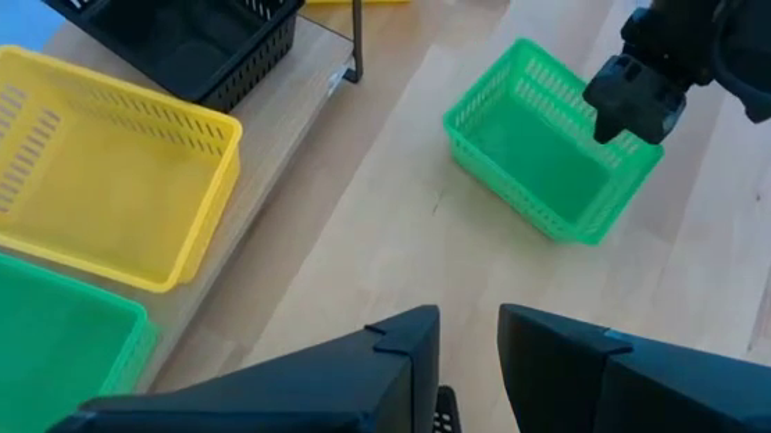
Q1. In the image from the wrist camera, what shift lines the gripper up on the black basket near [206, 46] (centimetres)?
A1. left by 17.5 centimeters, up by 8.7 centimeters

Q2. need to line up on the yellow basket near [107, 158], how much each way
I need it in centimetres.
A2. left by 22.7 centimeters, up by 1.2 centimeters

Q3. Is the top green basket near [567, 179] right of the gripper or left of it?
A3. right

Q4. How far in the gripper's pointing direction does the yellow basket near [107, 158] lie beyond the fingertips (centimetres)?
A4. 20.9 centimeters

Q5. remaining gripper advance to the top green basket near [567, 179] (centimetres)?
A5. 31.6 centimeters

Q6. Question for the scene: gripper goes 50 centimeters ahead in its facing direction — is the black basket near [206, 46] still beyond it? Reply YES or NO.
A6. NO

